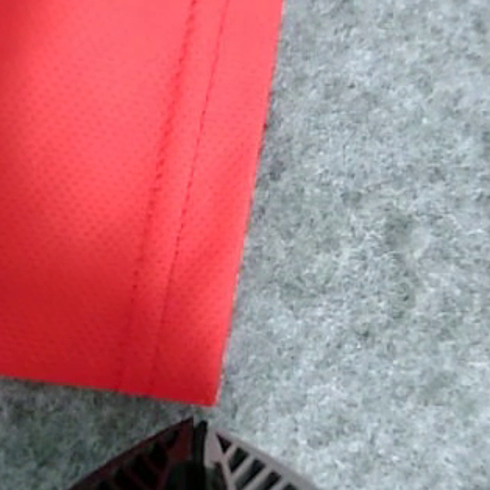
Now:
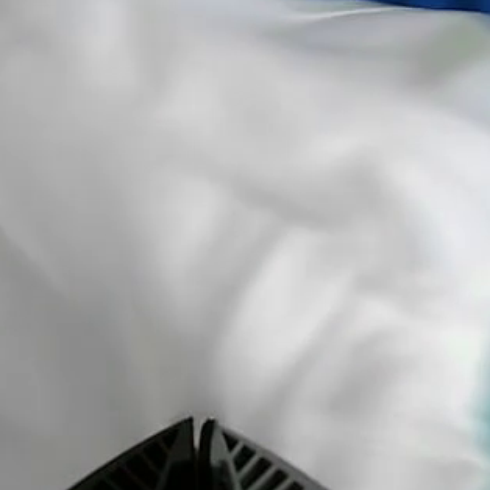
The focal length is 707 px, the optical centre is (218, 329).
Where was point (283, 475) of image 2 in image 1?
on the gripper
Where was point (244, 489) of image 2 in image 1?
on the gripper
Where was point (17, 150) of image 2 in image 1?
out of view
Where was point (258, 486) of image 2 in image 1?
on the gripper
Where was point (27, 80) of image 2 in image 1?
out of view
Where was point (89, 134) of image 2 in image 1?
out of view
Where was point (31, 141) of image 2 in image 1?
out of view
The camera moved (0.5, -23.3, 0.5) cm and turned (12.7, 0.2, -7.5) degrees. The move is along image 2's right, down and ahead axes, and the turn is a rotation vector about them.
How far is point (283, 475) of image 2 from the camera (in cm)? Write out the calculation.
Same point in image 1: it moves with the camera, so can't triangulate
Depth by eye ~ 9.9 cm
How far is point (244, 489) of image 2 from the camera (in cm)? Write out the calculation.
Same point in image 1: it moves with the camera, so can't triangulate
Depth by eye ~ 9.6 cm
